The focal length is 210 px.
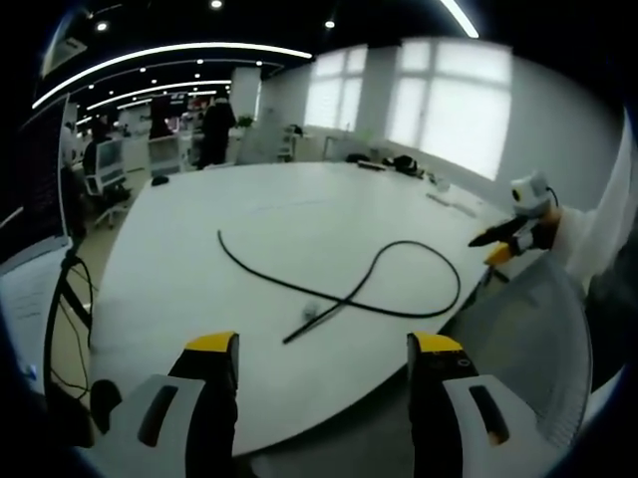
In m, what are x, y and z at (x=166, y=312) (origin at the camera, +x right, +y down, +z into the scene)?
(-0.263, 0.123, 0.270)

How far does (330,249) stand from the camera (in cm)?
50.2

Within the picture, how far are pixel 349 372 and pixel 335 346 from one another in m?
0.049

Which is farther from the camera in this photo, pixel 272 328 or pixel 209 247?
pixel 209 247

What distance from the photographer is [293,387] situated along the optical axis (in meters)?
0.219

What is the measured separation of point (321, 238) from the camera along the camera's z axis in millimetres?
538

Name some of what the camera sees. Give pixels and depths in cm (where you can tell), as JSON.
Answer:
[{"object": "long black cable", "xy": [261, 276]}, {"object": "small white cable gland", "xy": [311, 310]}, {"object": "white table", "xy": [300, 213], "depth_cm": 64.7}]

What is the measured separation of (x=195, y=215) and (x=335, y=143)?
140.3 cm

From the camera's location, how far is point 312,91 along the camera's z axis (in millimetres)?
3559

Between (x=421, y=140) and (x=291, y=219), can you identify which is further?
(x=421, y=140)

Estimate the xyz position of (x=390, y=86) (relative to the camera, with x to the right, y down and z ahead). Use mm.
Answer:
(956, -2159, 2283)

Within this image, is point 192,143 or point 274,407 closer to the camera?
point 274,407

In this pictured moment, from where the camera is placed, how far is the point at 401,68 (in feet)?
6.661

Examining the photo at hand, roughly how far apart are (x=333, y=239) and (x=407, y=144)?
8.185ft

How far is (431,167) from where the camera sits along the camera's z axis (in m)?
2.247

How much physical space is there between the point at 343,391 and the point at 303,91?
4962 millimetres

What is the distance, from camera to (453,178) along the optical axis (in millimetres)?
2052

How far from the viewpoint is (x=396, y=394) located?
0.221 meters
